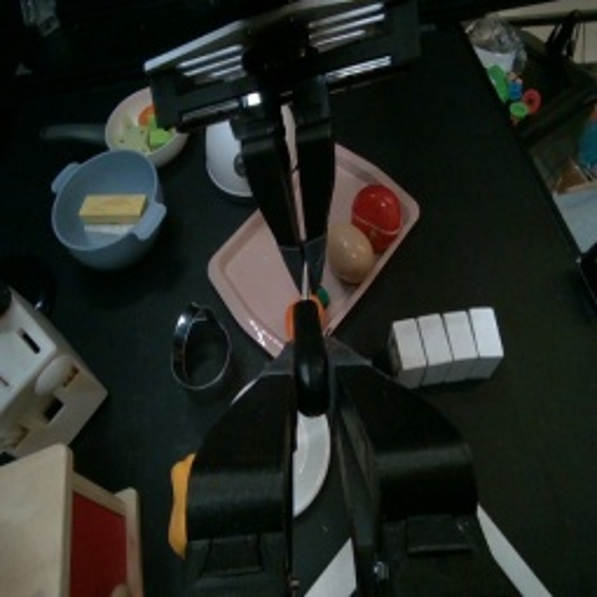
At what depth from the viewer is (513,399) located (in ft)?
1.062

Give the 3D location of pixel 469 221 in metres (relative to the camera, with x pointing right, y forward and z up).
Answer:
(0.191, 0.407, 0.065)

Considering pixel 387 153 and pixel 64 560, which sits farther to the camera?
pixel 387 153

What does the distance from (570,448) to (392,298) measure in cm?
17.8

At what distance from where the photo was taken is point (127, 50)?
594mm

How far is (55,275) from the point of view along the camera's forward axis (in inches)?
16.53

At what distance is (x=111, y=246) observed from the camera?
1.210ft

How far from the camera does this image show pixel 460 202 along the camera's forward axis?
419 millimetres

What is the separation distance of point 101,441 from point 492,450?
0.347m

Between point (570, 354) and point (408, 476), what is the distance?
0.353 meters

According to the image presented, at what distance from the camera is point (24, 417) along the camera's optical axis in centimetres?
28.0

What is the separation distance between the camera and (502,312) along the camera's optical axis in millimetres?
359

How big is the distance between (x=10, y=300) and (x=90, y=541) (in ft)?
0.452

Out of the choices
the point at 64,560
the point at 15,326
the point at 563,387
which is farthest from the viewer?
the point at 563,387

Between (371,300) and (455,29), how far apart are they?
39.6 cm

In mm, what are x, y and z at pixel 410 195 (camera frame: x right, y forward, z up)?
(131, 428, 90)

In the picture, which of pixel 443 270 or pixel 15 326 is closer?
pixel 15 326

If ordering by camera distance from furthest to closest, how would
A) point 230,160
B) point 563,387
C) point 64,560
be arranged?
point 230,160, point 563,387, point 64,560

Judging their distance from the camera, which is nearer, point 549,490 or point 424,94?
point 549,490

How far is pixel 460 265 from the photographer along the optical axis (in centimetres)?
38.4

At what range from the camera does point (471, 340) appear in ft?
1.039

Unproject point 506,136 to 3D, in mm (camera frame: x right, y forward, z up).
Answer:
(262, 457, 153)

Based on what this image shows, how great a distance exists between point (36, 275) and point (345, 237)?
34.8 centimetres
